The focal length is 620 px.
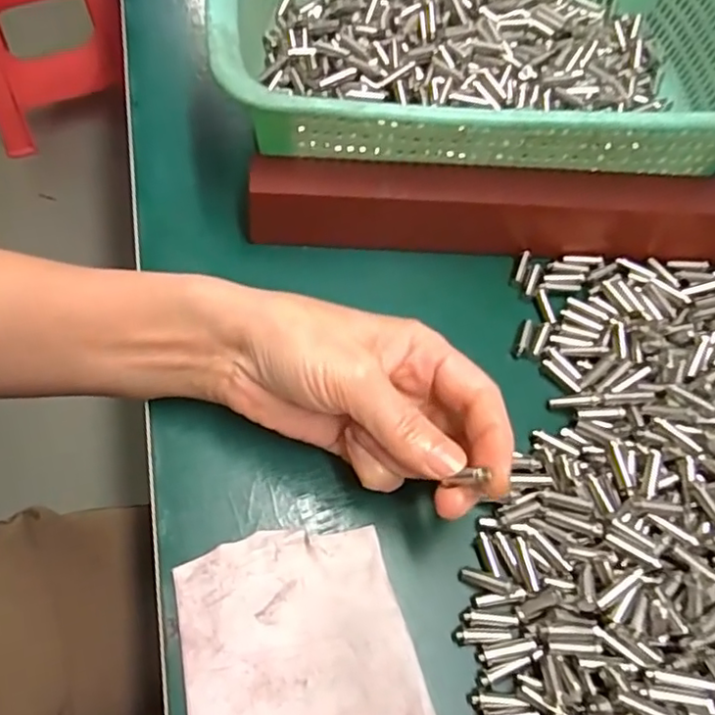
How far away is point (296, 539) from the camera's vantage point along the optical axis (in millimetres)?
251

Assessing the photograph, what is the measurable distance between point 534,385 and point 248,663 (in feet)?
0.592

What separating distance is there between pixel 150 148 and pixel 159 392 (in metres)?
0.176

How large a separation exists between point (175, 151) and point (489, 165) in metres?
0.178

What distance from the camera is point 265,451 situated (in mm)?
272

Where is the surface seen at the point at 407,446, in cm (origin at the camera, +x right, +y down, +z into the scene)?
(1.6, 3.2, 22.5)

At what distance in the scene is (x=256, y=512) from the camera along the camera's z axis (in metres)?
0.257

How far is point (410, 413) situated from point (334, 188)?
13.5 cm

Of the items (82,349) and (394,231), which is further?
(394,231)

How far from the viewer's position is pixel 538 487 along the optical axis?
0.893 ft

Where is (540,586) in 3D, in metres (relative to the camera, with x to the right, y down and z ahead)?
(0.069, 0.090, 0.249)

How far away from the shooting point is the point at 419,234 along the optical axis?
340 mm

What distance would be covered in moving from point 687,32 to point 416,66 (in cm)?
17.6

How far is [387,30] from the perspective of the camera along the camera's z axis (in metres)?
0.367

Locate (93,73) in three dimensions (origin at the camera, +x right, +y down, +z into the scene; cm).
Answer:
(-56.7, -60.0, 128.6)

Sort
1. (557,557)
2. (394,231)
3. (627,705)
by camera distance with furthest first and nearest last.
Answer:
(394,231) > (557,557) > (627,705)

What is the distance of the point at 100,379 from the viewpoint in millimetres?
265

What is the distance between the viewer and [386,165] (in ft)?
1.057

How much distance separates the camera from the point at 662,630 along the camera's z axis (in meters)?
0.246

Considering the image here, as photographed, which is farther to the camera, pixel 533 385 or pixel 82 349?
pixel 533 385

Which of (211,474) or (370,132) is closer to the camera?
(211,474)

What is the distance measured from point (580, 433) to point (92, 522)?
1.102 feet

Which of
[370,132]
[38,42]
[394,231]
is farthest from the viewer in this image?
[38,42]
